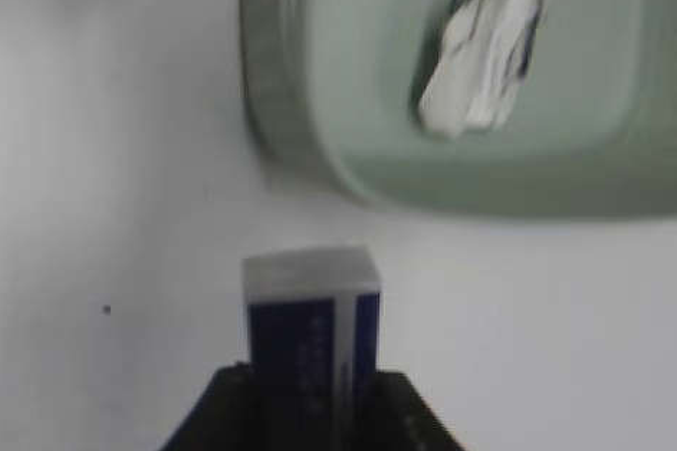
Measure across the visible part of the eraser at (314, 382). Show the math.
Physical span ~ 1.7 cm
Edge pixels: (259, 387), (369, 378)
Span in pixels = sqrt((369 - 259)**2 + (387 - 378)**2) = 110 px
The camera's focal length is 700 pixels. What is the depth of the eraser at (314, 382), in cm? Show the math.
Depth = focal length * physical span / span in pixels = 700 * 1.7 / 110 = 10.8 cm
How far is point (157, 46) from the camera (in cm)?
23.8
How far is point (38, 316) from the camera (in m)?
0.237
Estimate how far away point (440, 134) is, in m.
0.278
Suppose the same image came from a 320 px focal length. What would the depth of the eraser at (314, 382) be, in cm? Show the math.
Depth = focal length * physical span / span in pixels = 320 * 1.7 / 110 = 4.9 cm
